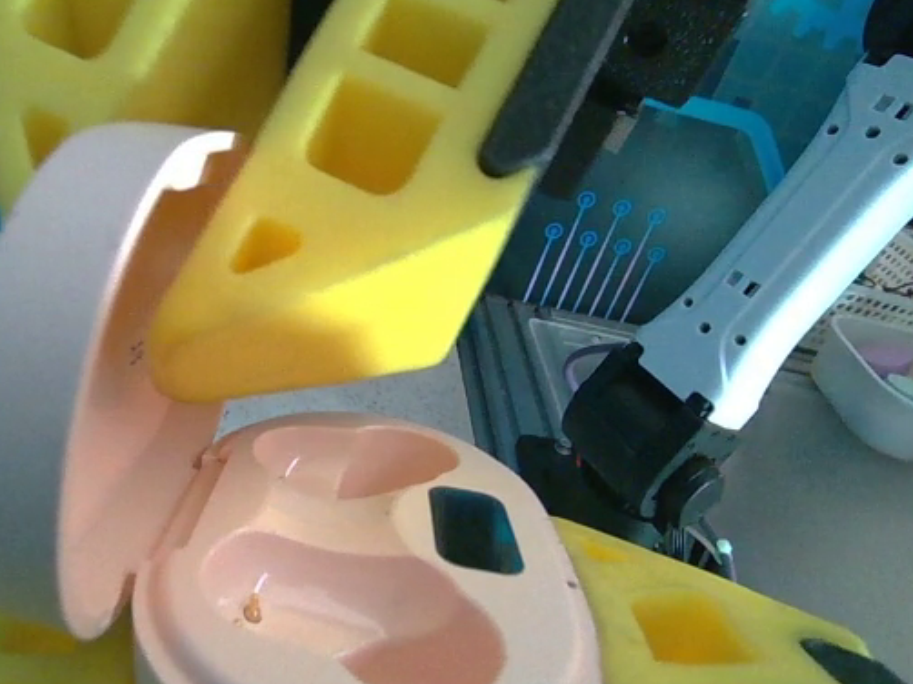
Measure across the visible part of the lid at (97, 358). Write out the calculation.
Real size ≈ 3.5 cm
Edges: (13, 611), (174, 128)
Apparent size = √((174 − 13)² + (611 − 128)²) = 509 px
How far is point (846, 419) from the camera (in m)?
0.673
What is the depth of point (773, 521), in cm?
55.0
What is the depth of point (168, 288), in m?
0.068
